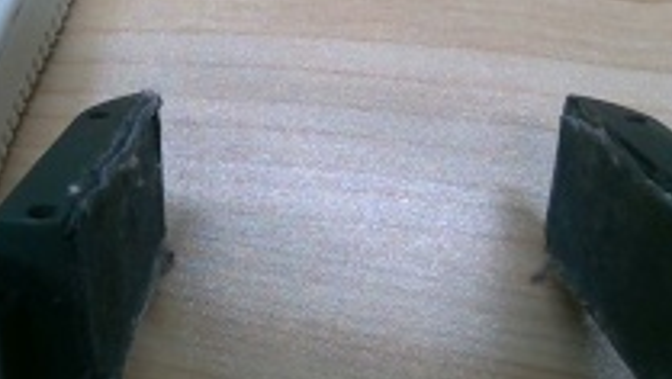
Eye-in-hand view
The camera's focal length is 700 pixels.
pixel <249, 59> depth estimate	0.119 meters
depth reading for pixel <65, 62>	0.117 meters
pixel <249, 59>–pixel <458, 117> distance	0.037 meters
pixel <416, 88> observed depth	0.119 meters
depth of pixel <30, 232>	0.063 meters
range to pixel <11, 62>	0.100 meters
measured depth of pixel <223, 252>	0.106 meters
